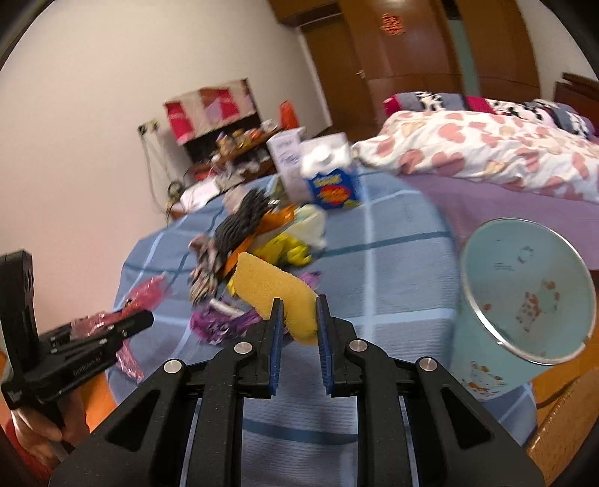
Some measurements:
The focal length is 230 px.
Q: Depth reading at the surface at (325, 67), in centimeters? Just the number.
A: 299.5
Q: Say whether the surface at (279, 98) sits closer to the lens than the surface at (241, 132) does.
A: No.
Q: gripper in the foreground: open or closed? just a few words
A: partly open
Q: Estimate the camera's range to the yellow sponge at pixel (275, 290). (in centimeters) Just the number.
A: 12.6
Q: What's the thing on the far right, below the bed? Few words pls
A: light blue bin with cartoon prints
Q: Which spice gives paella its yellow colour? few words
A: saffron
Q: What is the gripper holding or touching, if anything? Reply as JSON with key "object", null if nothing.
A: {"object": "yellow sponge"}
